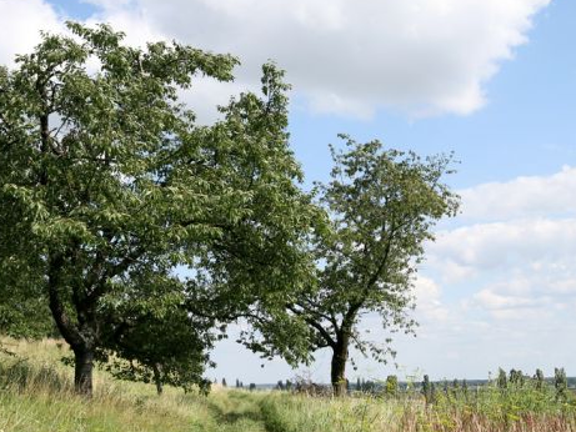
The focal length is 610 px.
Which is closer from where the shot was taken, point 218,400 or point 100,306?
point 100,306

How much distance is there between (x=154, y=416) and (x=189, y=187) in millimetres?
6509

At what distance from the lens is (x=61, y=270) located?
1707 cm

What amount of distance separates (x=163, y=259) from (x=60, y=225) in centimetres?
456

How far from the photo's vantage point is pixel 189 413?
75.4ft

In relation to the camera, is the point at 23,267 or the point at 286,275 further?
the point at 286,275

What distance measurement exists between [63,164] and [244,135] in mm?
5753

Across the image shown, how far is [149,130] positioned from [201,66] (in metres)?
4.11

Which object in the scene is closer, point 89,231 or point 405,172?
point 89,231

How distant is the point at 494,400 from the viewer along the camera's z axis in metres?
12.4

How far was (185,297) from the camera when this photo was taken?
19997 millimetres

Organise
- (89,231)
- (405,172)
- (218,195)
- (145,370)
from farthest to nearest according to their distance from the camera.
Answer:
(405,172), (145,370), (218,195), (89,231)

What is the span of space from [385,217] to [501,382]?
21402 millimetres

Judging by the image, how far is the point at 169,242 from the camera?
58.9 ft

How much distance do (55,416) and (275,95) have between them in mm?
13345

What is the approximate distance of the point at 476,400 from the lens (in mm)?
12662

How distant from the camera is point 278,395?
114 feet

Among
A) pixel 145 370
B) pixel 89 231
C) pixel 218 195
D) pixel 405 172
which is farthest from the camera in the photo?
pixel 405 172

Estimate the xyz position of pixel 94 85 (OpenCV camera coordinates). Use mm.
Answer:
(-5525, -3725, 17356)

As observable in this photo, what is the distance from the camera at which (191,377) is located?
2079cm

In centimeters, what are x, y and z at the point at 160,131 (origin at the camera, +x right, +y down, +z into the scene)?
(-419, -277, 2001)

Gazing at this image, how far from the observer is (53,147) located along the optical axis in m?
18.1

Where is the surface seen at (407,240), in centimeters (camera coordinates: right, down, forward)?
(686, 139, 3501)
